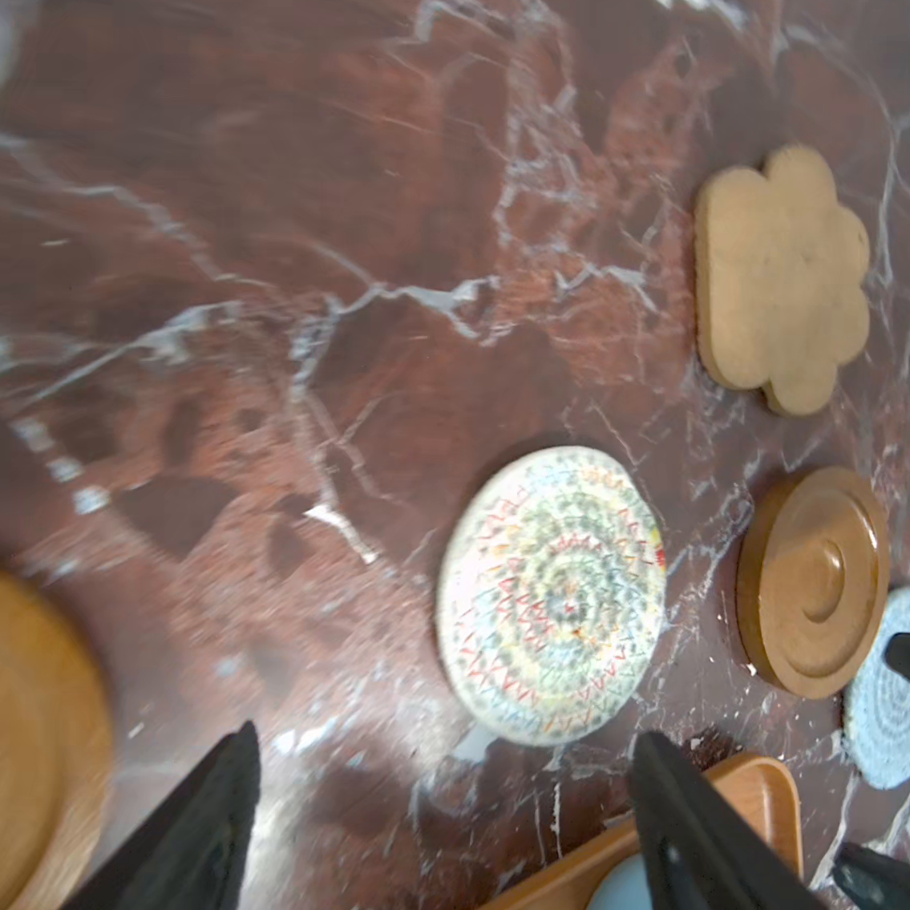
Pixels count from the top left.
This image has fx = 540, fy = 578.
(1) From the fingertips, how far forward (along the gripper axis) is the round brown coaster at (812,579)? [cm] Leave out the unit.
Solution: 15.4
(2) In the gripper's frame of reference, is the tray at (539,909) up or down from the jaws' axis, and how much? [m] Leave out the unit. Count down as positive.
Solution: 0.155
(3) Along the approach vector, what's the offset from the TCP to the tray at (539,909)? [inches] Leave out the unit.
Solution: 2.1
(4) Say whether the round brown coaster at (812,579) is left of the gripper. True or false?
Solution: false
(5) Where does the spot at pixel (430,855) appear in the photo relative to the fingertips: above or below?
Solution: below
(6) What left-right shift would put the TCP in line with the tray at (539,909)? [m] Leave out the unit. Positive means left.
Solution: -0.039
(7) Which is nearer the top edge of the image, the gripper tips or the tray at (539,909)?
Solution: the gripper tips
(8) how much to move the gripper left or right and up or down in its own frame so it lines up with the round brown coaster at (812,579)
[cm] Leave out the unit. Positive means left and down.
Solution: [-18.9, 8.7]
